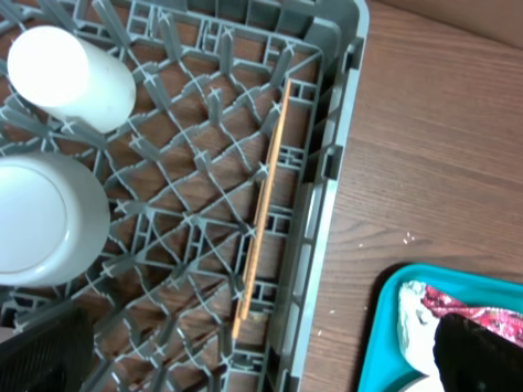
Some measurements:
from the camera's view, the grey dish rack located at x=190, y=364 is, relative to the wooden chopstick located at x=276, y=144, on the left.
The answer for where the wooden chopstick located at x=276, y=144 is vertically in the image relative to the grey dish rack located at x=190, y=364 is up.
